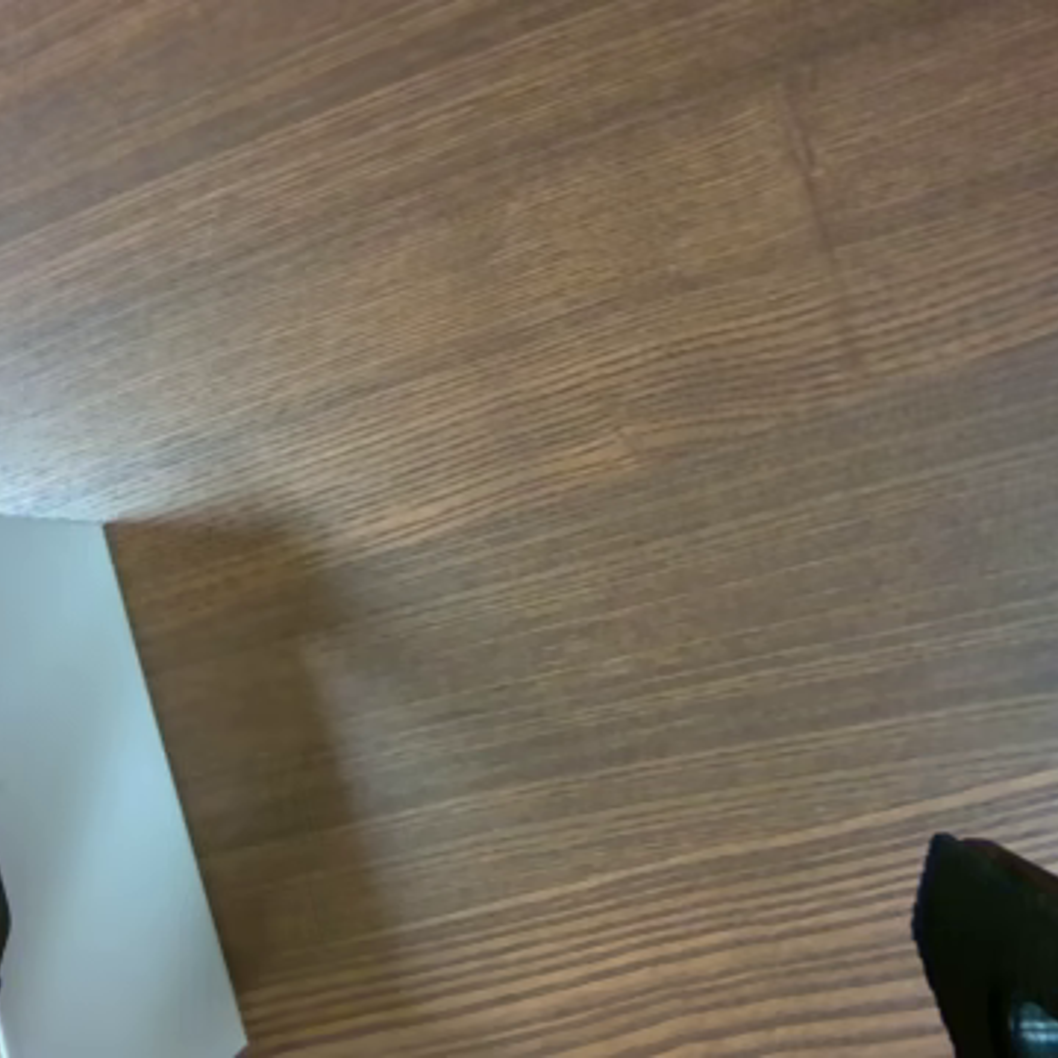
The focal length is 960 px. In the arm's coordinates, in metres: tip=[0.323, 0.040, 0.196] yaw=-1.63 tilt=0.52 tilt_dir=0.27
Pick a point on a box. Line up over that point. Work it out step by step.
Box: pixel (1, 589)
Spot straight below the gripper: (609, 674)
Error right in the picture ≈ -0.171 m
Error up in the picture ≈ 0.026 m
Picture right, in the arm's axes = (cos(yaw), sin(yaw)) = (cos(-1.63), sin(-1.63)) = (-0.059, -0.998)
Picture up, in the arm's axes = (-sin(yaw), cos(yaw)) = (0.998, -0.059)
Move = error right · picture right + error up · picture up = -0.171 · (-0.059, -0.998) + 0.026 · (0.998, -0.059) = (0.036, 0.169) m
Goal = tip + move = (0.323, 0.040) + (0.036, 0.169) = (0.359, 0.209) m
Length of the move = √(0.036² + 0.169²) = 0.173 m
Lined up to begin with (within 0.02 m)? 0.173 ≥ 0.02, so no
